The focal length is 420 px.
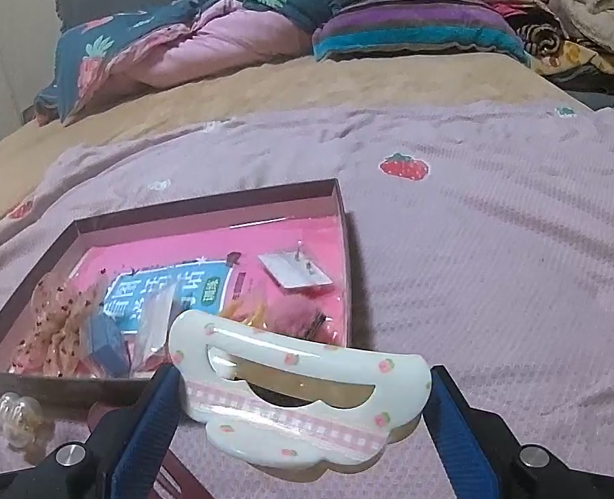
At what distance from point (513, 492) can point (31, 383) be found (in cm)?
29.5

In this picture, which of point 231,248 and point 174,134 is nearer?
point 231,248

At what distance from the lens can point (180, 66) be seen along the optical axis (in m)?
1.204

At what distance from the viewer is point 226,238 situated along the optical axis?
409 mm

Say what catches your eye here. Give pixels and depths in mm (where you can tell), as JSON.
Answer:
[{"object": "white cloud-shaped hair clip", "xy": [298, 398], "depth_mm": 104}, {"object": "clear bead hair tie", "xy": [17, 419]}, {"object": "mauve blanket", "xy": [543, 296], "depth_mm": 267}]

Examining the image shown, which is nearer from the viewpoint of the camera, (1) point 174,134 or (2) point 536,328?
(2) point 536,328

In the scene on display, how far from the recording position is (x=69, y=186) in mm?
592

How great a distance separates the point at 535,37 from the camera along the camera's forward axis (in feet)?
4.036

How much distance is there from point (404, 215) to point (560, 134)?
1.041ft

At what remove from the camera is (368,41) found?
1074 mm

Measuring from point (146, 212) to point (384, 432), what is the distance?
0.391 m

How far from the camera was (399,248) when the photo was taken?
1.122ft

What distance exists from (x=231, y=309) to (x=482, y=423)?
0.812ft

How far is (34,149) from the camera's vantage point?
104.6 cm

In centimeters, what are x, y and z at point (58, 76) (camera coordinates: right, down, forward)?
(-88.4, -63.0, 120.8)

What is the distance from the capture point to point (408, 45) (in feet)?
3.467

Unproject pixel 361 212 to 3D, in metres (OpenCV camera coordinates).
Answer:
(0.053, -0.036, 0.399)

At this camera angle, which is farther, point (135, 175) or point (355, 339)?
point (135, 175)
